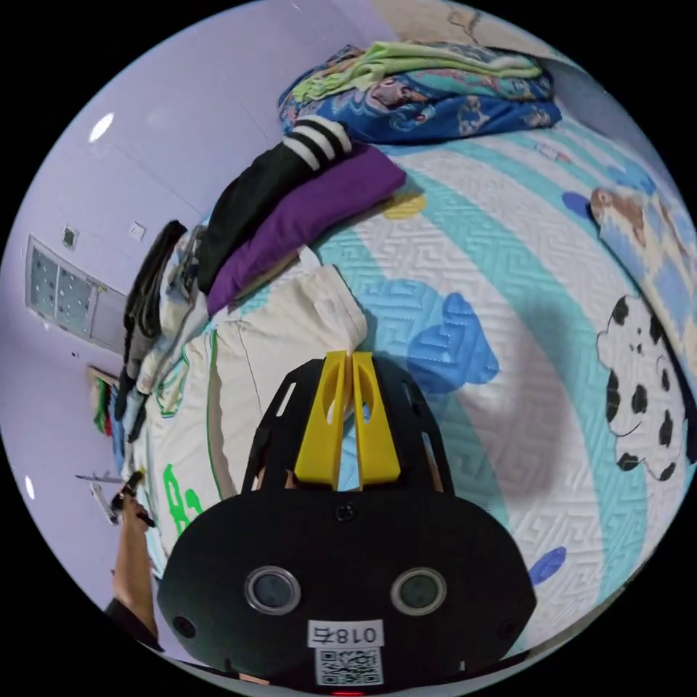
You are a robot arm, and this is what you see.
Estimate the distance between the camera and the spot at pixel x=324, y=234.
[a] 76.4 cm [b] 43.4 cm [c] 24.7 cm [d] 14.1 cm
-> [c]
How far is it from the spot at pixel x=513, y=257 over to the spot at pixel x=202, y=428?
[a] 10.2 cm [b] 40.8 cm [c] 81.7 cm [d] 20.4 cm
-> [b]
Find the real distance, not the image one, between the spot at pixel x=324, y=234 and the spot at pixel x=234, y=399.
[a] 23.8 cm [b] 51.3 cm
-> [a]
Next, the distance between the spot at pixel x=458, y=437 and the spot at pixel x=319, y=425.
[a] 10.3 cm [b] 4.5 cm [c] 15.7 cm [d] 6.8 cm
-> [a]
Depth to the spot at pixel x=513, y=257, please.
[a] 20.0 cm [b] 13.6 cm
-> [b]
